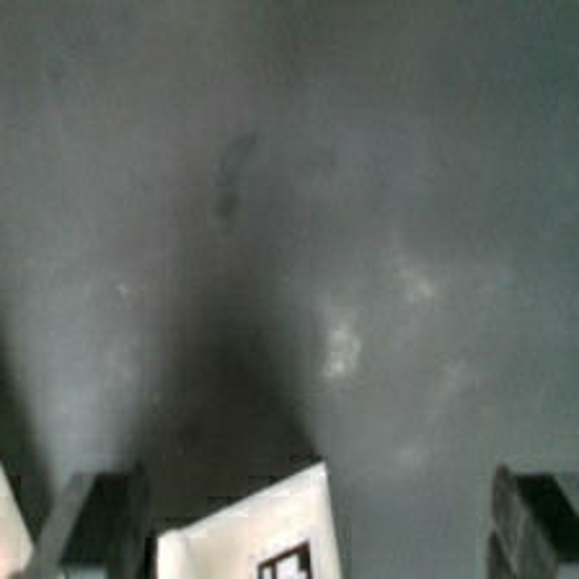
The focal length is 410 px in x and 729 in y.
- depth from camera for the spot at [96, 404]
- Approx. 15.2 cm.
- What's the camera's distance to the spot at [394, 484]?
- Approx. 17.5 cm.
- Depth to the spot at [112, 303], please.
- Approx. 14.3 cm.
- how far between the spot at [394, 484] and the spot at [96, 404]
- Approx. 12.1 cm.
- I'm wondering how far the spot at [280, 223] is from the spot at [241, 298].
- Approx. 2.1 cm.
